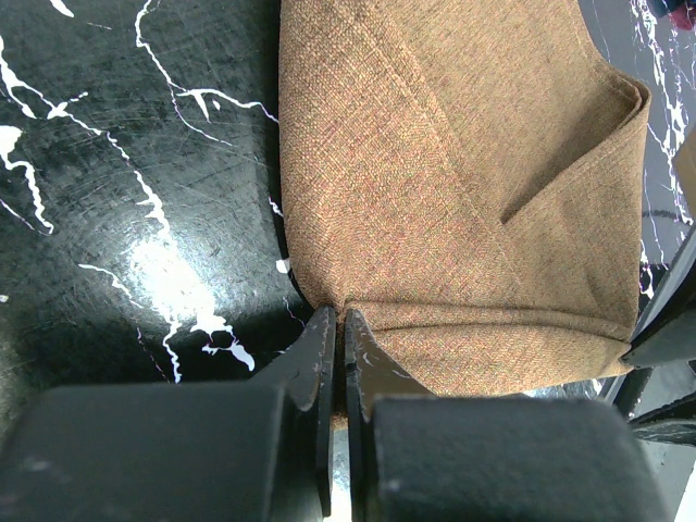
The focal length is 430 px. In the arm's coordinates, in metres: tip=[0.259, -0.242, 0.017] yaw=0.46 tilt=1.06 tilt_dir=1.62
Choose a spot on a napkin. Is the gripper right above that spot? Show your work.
Napkin: pixel (435, 162)
Where the gripper would land: (344, 319)
Error right in the image: about 0.040 m
Error up in the image: about 0.062 m
Image right, in the arm's axes = (cos(yaw), sin(yaw)) = (cos(0.46), sin(0.46)) = (0.896, 0.444)
Image up, in the arm's axes = (-sin(yaw), cos(yaw)) = (-0.444, 0.896)
Move = error right * image right + error up * image up = 0.040 * (0.896, 0.444) + 0.062 * (-0.444, 0.896) = (0.008, 0.073) m
New position = tip + move = (0.259, -0.242) + (0.008, 0.073) = (0.267, -0.169) m
Length of the move = sqrt(0.008^2 + 0.073^2) = 0.073 m
Lined up (within 0.02 m)? 0.073 >= 0.02, so no
